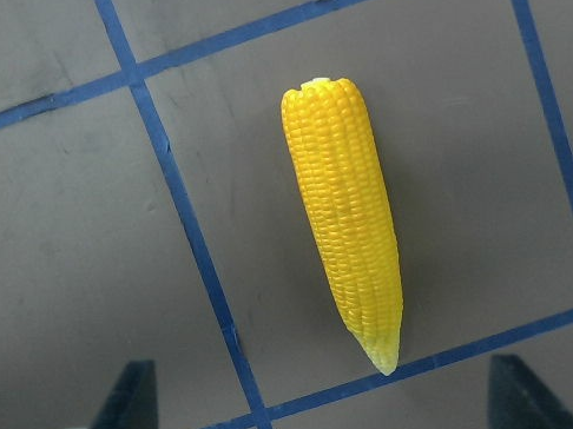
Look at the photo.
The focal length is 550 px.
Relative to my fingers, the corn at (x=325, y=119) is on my right.
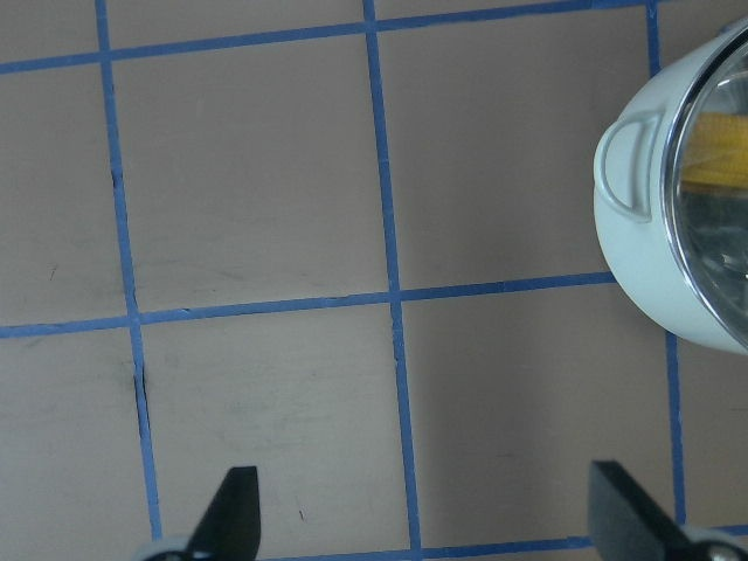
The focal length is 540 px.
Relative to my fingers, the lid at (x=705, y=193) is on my right.
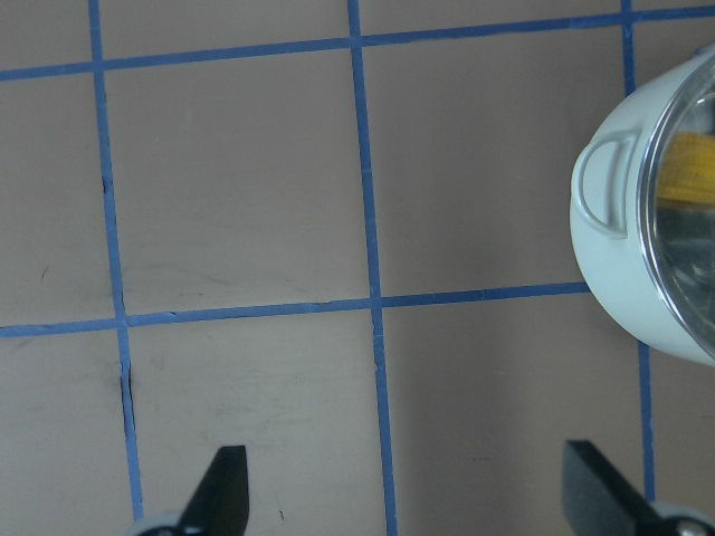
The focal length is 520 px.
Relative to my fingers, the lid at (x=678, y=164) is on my right.
